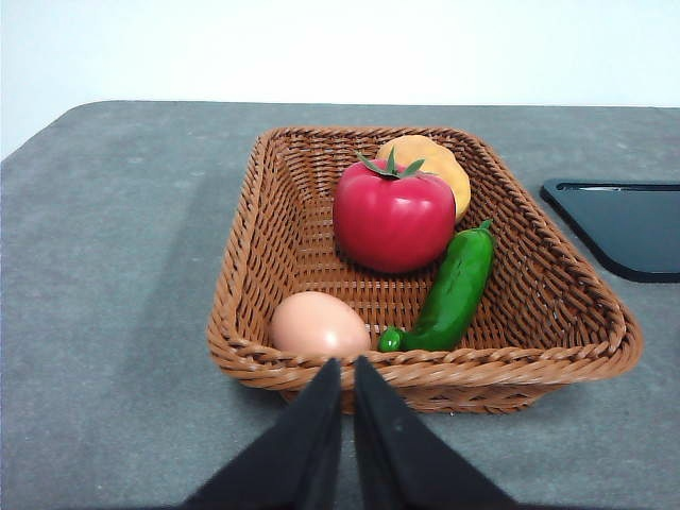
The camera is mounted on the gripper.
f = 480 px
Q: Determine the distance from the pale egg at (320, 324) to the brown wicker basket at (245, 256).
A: 5.6 cm
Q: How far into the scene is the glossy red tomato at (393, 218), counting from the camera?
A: 30.6 cm
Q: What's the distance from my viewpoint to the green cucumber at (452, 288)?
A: 28.8 cm
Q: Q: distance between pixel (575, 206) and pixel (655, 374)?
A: 20.3 cm
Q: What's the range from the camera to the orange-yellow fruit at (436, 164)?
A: 36.0 cm
